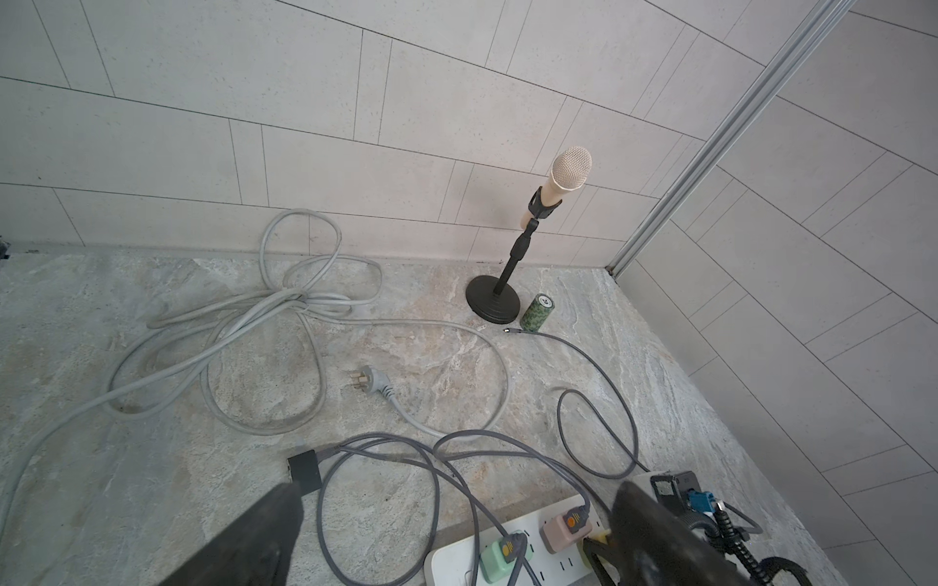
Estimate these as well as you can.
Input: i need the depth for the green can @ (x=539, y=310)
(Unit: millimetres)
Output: 593 millimetres.
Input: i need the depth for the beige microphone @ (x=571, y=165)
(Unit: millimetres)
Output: 411 millimetres.
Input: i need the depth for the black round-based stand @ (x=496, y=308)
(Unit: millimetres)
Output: 614 millimetres.
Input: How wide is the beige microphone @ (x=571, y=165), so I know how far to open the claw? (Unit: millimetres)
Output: 46 millimetres.
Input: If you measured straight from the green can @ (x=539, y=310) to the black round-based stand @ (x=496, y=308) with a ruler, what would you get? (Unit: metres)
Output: 0.078 metres.
